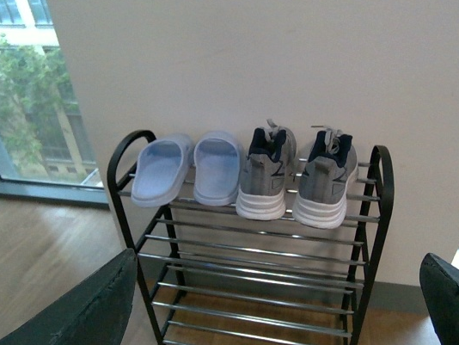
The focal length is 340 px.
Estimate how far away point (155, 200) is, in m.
0.53
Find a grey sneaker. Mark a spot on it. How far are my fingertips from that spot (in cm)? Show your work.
Where the fingertips would meet: at (278, 261), depth ~ 10.0 cm
Grey sneaker: at (272, 150), depth ~ 53.5 cm
Ahead = object depth - fingertip depth = 53.5 - 10.0 = 43.5 cm
Right of the fingertips ~ 2.6 cm
Down from the fingertips ~ -7.6 cm
Total distance = sqrt(ahead**2 + right**2 + down**2) = sqrt(43.5**2 + 2.6**2 + (-7.6)**2) = 44.2 cm
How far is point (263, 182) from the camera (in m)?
0.51
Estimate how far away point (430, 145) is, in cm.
58.7
